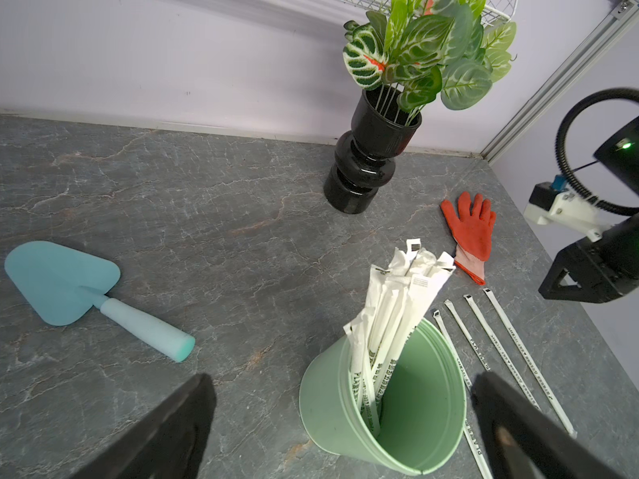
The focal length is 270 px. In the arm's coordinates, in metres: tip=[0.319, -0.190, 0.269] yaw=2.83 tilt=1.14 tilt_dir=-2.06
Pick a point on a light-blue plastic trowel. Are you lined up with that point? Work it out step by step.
Light-blue plastic trowel: at (62, 282)
Spot straight below the gripper: (255, 429)
Gap right in the image ≈ -0.224 m
Gap up in the image ≈ 0.118 m
Image right, in the arm's axes = (cos(yaw), sin(yaw)) = (cos(2.83), sin(2.83)) = (-0.952, 0.307)
Image up, in the arm's axes = (-sin(yaw), cos(yaw)) = (-0.307, -0.952)
Move = gap right · image right + gap up · image up = -0.224 · (-0.952, 0.307) + 0.118 · (-0.307, -0.952) = (0.177, -0.181) m
New position = tip + move = (0.319, -0.190) + (0.177, -0.181) = (0.496, -0.371) m
Distance to move = √(0.177² + (-0.181)²) = 0.253 m
Lined up (within 0.02 m)? 0.253 ≥ 0.02, so no
